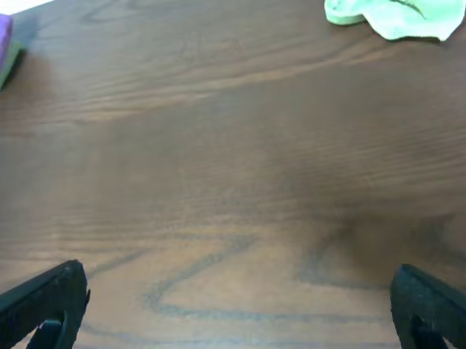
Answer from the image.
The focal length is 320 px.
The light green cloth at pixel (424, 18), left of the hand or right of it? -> right
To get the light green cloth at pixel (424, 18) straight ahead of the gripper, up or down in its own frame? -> up
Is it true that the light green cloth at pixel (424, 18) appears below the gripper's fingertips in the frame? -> no
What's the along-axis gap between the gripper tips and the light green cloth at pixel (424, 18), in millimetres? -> 277mm
